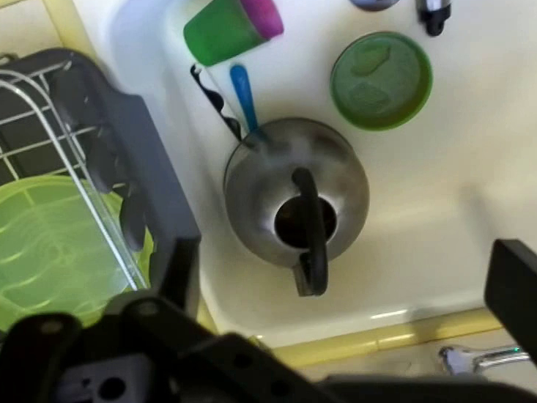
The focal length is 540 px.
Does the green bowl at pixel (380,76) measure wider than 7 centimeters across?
yes

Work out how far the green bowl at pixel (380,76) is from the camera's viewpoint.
approximately 65 centimeters

